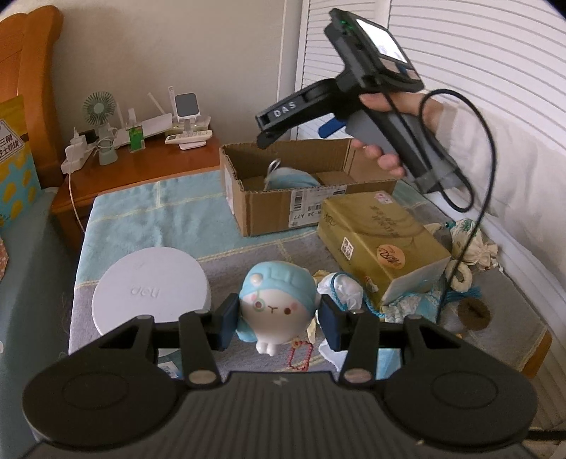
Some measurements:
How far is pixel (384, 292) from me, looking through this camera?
225 millimeters
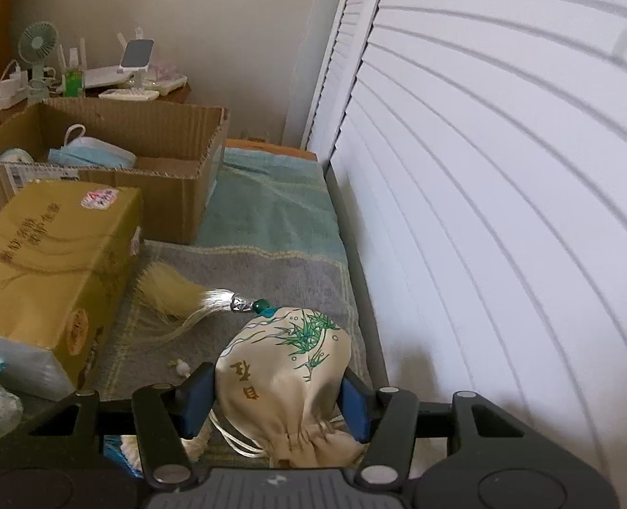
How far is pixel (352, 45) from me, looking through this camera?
400 millimeters
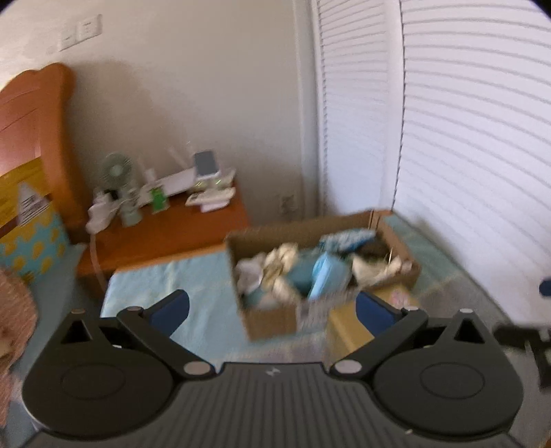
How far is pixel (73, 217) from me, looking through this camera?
617 millimeters
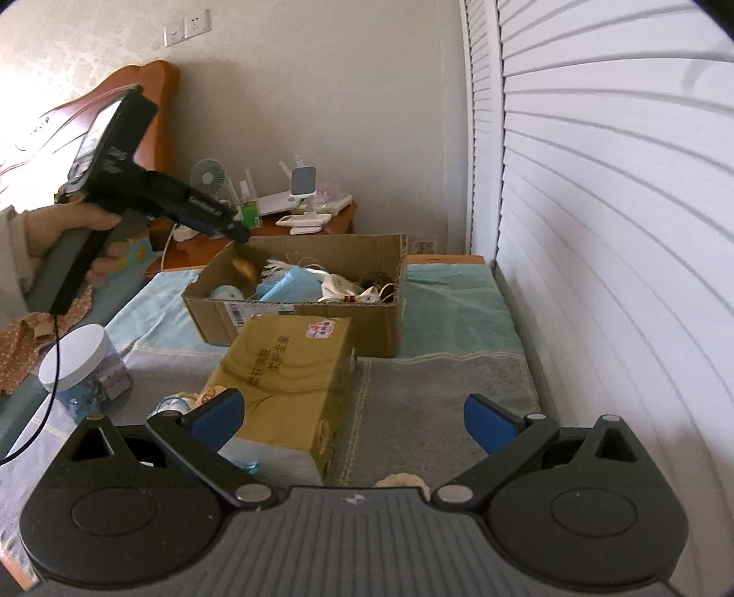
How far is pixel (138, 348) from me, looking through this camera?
377 millimeters
